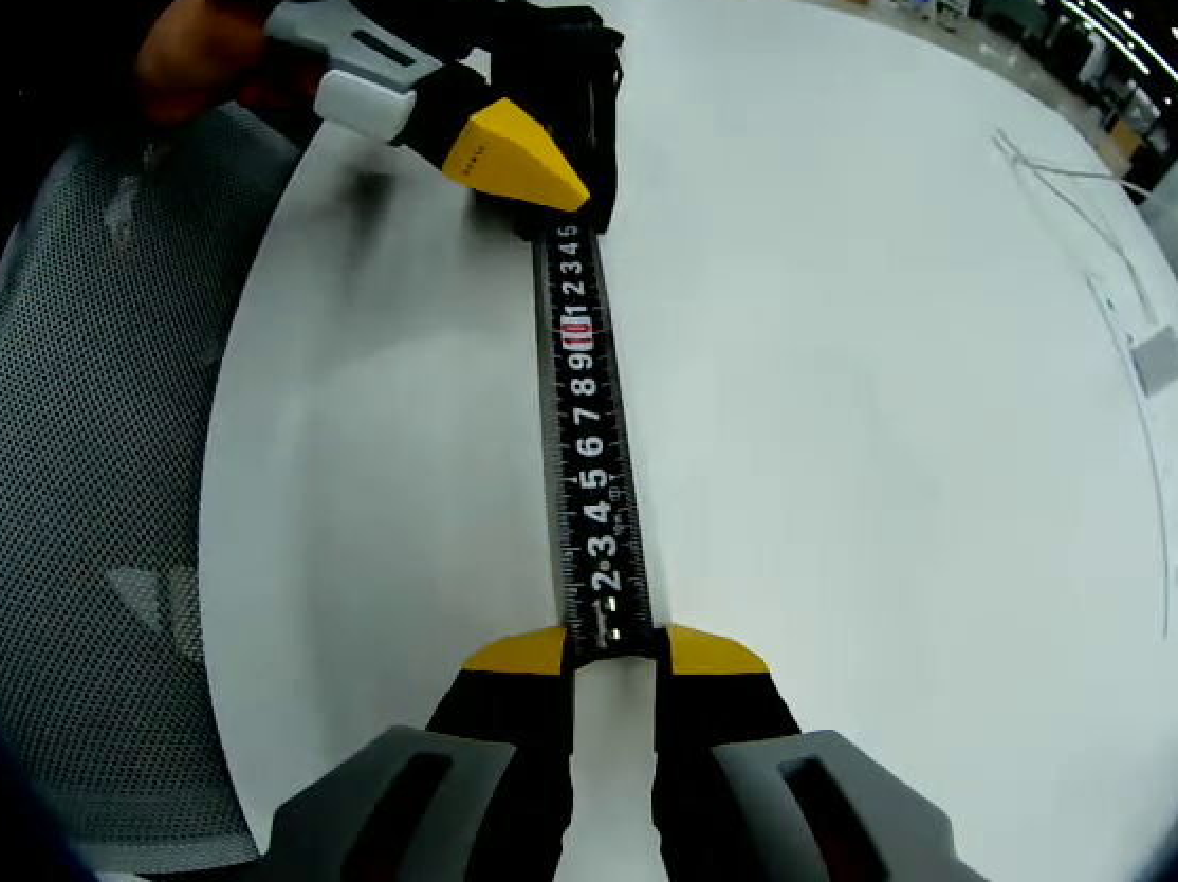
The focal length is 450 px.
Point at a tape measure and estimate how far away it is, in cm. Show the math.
Position in the image: (591, 481)
Edge pixels: (547, 447), (626, 437)
Apparent span = √((626 - 547)² + (447 - 437)²) = 80 px
Actual span ≈ 2.3 cm
Depth = focal length × actual span / apparent span = 450 × 2.3 / 80 = 12.9 cm
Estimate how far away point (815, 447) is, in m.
0.14
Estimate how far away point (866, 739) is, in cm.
10.7
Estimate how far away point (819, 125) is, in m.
0.21
